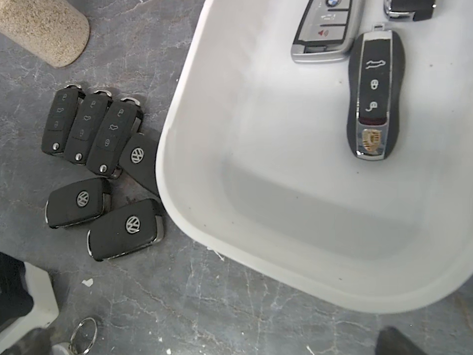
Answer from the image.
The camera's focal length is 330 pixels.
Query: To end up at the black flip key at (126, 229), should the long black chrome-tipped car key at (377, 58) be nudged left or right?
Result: left
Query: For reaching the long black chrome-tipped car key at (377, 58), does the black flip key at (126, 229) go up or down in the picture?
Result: up
